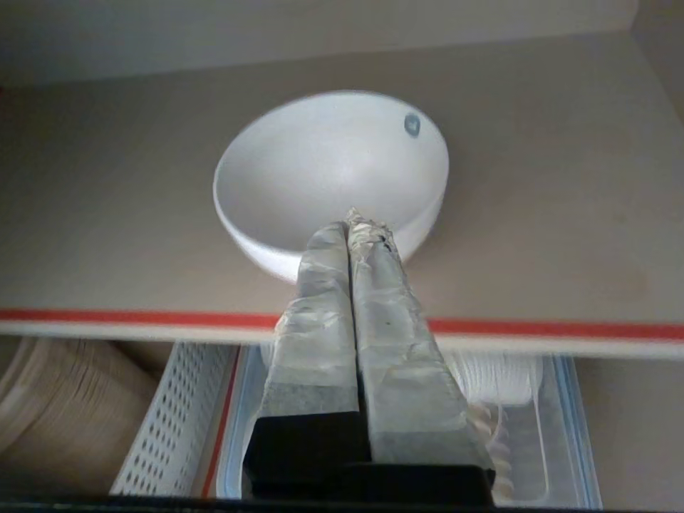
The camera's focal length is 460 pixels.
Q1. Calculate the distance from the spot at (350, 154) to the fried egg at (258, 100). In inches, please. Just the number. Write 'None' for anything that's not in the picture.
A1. None

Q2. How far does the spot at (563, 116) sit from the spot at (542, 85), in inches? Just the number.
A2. 1.6

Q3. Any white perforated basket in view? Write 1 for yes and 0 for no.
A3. 1

